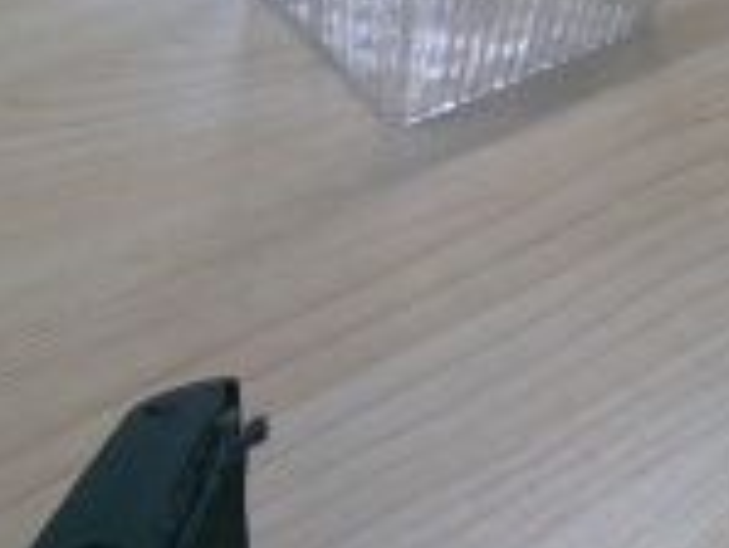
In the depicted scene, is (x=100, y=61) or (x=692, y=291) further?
(x=100, y=61)

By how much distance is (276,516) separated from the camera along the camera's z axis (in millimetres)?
216

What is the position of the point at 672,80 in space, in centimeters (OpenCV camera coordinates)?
(9.0, -5.6, 31.6)

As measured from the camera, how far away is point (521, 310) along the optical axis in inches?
10.06

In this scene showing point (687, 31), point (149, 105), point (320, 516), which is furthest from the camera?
point (687, 31)

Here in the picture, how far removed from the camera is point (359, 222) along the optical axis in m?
0.271

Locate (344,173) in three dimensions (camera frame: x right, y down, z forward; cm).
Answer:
(-0.5, -2.5, 28.2)

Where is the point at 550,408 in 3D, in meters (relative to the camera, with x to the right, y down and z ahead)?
(0.042, 0.031, 0.237)

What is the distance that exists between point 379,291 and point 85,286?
6.9 cm

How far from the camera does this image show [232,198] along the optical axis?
0.274 metres

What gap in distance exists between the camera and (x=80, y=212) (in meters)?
0.268

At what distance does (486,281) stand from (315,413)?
0.057 meters

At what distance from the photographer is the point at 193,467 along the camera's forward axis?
0.280ft

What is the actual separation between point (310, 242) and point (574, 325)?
68 millimetres

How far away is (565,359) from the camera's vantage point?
9.71 inches

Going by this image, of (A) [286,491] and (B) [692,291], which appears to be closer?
(A) [286,491]

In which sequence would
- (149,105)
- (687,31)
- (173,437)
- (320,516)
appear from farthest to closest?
1. (687,31)
2. (149,105)
3. (320,516)
4. (173,437)

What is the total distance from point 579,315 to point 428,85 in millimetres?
76

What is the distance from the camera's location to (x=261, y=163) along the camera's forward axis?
28.2cm

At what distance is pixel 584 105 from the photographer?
306mm

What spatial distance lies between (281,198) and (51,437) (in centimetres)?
8.6

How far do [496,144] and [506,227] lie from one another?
0.030 m

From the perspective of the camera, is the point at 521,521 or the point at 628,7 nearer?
the point at 521,521
